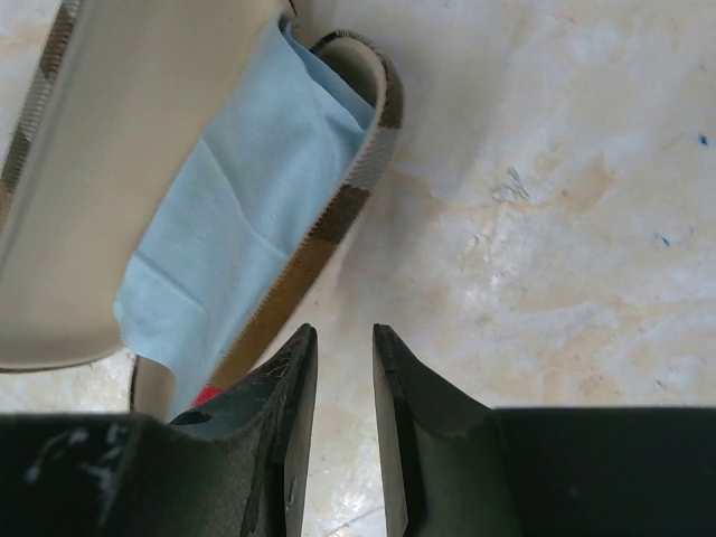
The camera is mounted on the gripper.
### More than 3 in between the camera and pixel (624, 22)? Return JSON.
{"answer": true}

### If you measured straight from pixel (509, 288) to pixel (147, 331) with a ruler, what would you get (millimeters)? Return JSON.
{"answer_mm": 142}

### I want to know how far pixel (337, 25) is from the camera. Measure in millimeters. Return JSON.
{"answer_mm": 140}

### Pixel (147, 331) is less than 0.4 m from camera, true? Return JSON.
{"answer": true}

